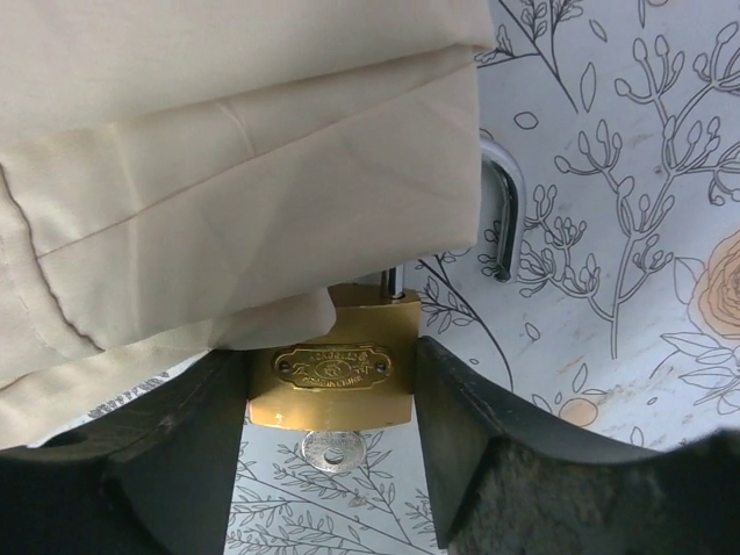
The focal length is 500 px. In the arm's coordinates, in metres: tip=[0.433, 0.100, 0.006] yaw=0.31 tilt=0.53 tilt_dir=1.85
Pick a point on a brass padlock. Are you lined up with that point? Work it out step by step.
Brass padlock: at (333, 382)
Going straight down, the gripper lands at: (330, 345)
Offset right in the picture ≈ 0.001 m
Offset up in the picture ≈ -0.006 m
Picture right, in the arm's axes = (cos(yaw), sin(yaw)) = (cos(0.31), sin(0.31)) = (0.952, 0.305)
Picture up, in the arm's axes = (-sin(yaw), cos(yaw)) = (-0.305, 0.952)
Move = offset right × picture right + offset up × picture up = 0.001 × (0.952, 0.305) + (-0.006) × (-0.305, 0.952) = (0.003, -0.005) m
Goal = tip + move = (0.433, 0.100) + (0.003, -0.005) = (0.436, 0.095) m
Distance to move = √(0.003² + (-0.005)²) = 0.006 m
Lined up (within 0.02 m)? 0.006 < 0.02, so yes
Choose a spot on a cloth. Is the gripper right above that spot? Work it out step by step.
Cloth: at (145, 165)
Going straight down, the gripper lands at: (330, 345)
Offset right in the picture ≈ -0.033 m
Offset up in the picture ≈ 0.058 m
Picture right, in the arm's axes = (cos(yaw), sin(yaw)) = (cos(0.31), sin(0.31)) = (0.952, 0.305)
Picture up, in the arm's axes = (-sin(yaw), cos(yaw)) = (-0.305, 0.952)
Move = offset right × picture right + offset up × picture up = -0.033 × (0.952, 0.305) + 0.058 × (-0.305, 0.952) = (-0.049, 0.045) m
Goal = tip + move = (0.433, 0.100) + (-0.049, 0.045) = (0.384, 0.145) m
Distance to move = √((-0.049)² + 0.045²) = 0.067 m
Lined up (within 0.02 m)? 0.067 ≥ 0.02, so no
